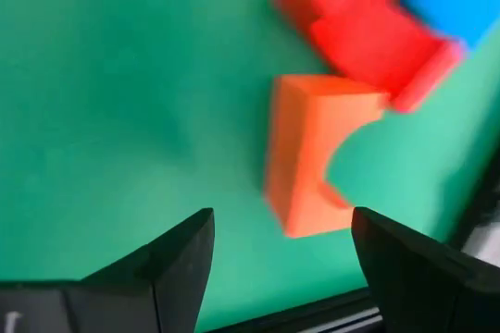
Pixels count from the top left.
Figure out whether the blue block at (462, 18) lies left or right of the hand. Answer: To grasp the blue block at (462, 18), the jaws have to slide right.
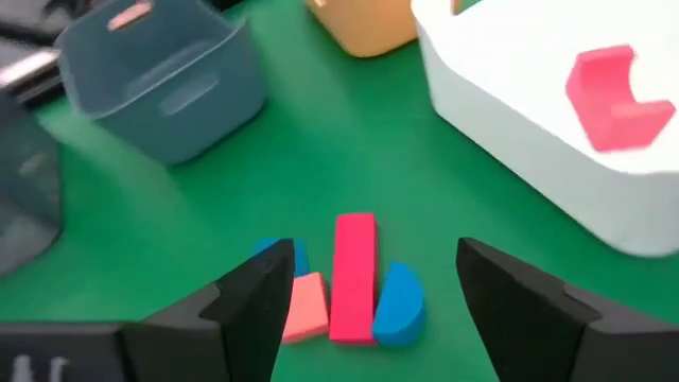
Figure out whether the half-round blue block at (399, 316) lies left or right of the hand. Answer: To grasp the half-round blue block at (399, 316), the jaws have to slide right.
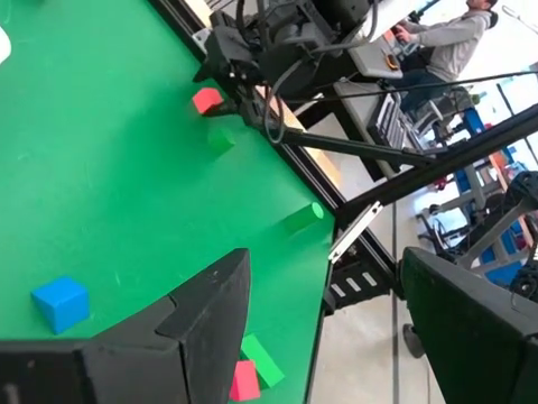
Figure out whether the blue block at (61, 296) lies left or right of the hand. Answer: To grasp the blue block at (61, 296), the jaws have to slide left.
